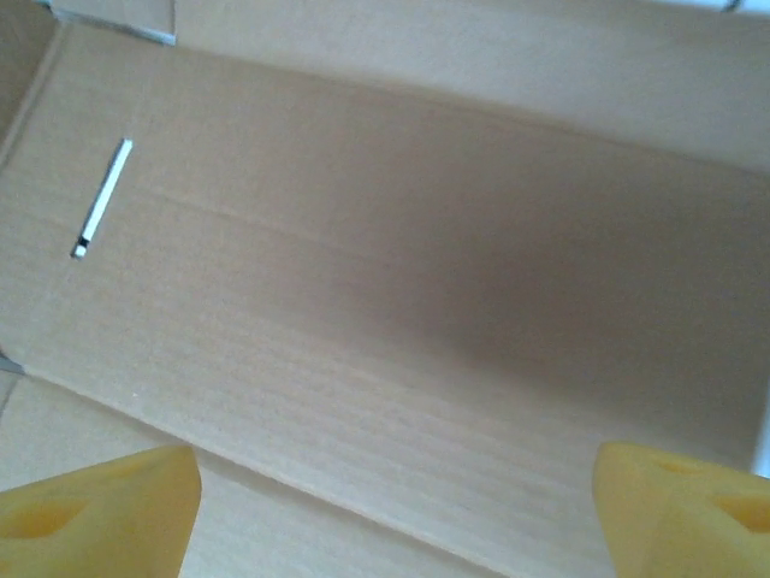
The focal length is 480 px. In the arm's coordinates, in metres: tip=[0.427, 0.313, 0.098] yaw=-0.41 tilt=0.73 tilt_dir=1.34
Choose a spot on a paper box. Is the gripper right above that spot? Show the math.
Paper box: at (421, 277)
Going straight down, the gripper lands at: (429, 445)
Error right in the image ≈ 0.000 m
Error up in the image ≈ 0.061 m
Image right, in the arm's axes = (cos(yaw), sin(yaw)) = (cos(-0.41), sin(-0.41)) = (0.917, -0.399)
Image up, in the arm's axes = (-sin(yaw), cos(yaw)) = (0.399, 0.917)
Move = error right × image right + error up × image up = 0.000 × (0.917, -0.399) + 0.061 × (0.399, 0.917) = (0.024, 0.056) m
Goal = tip + move = (0.427, 0.313) + (0.024, 0.056) = (0.451, 0.369) m
Distance to move = √(0.024² + 0.056²) = 0.061 m
Lined up (within 0.02 m)? 0.061 ≥ 0.02, so no
